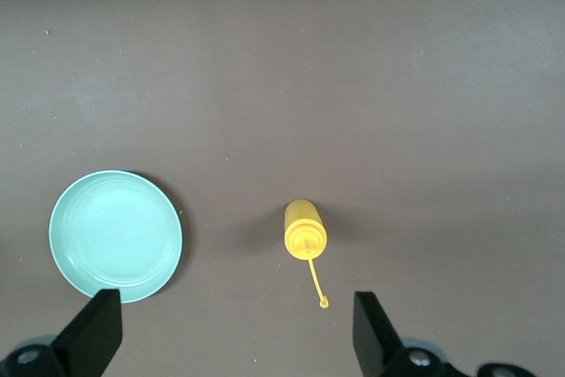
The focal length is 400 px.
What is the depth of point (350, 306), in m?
0.594
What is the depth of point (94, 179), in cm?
57.7
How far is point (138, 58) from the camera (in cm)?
57.9
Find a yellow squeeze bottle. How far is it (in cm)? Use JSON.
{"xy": [307, 240], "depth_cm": 43.6}
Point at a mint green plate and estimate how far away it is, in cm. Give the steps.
Location: (115, 231)
Endpoints: (51, 223), (180, 248)
Span in the image = √((180 − 51)² + (248 − 223)²) = 131 px
True span ≈ 19.6 cm
Distance from the camera = focal length × true span / span in the image = 400 × 19.6 / 131 = 59.8 cm
